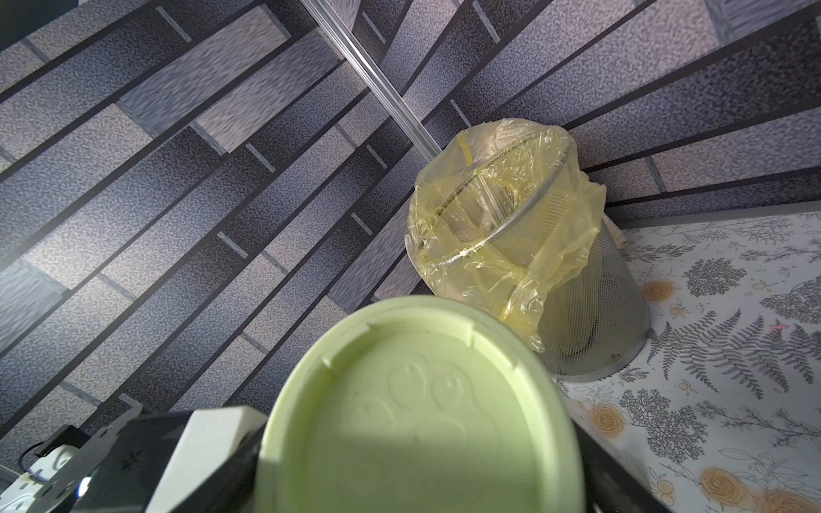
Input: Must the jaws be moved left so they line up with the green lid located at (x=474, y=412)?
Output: No.
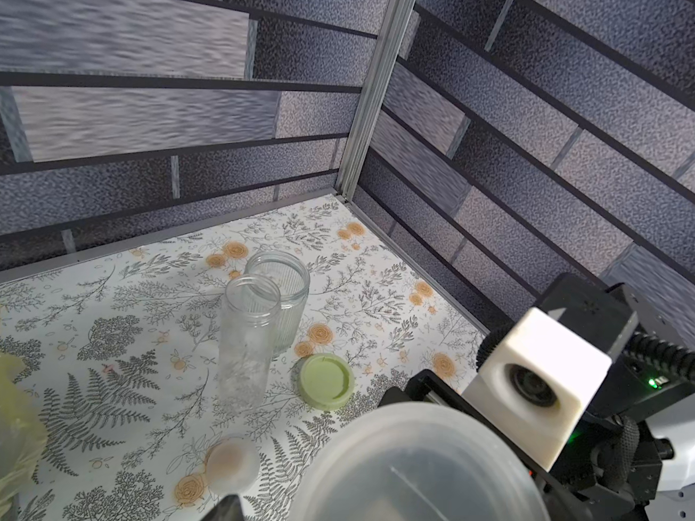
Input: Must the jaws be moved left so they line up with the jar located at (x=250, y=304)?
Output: Yes.
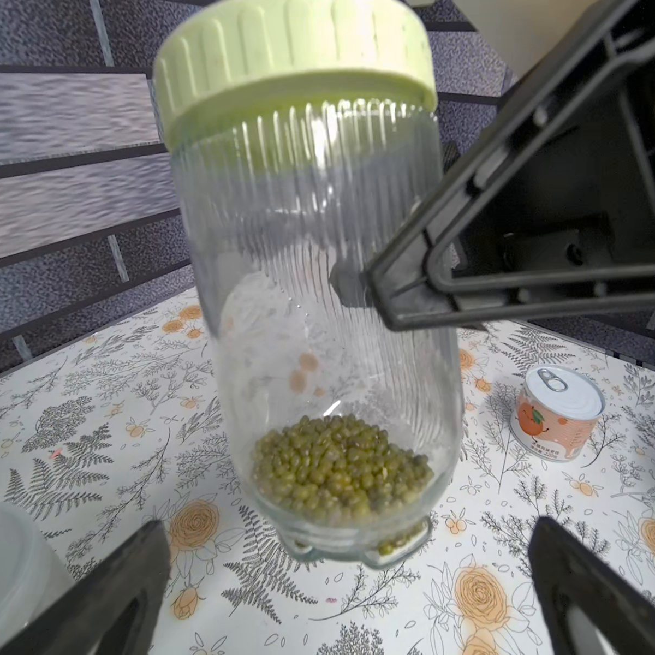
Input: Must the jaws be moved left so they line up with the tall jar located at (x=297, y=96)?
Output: Yes.
